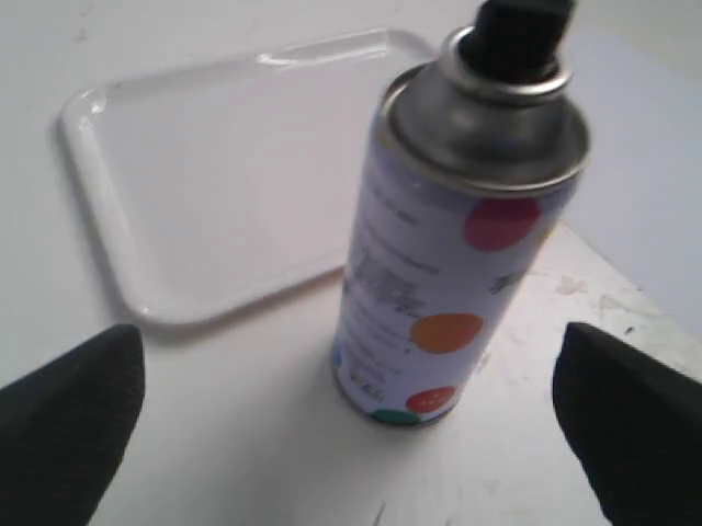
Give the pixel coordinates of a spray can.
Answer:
(x=460, y=218)
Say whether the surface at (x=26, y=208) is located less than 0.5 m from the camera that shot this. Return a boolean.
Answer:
true
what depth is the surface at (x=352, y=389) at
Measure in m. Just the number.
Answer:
0.218
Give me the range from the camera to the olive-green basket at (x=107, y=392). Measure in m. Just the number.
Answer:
not found
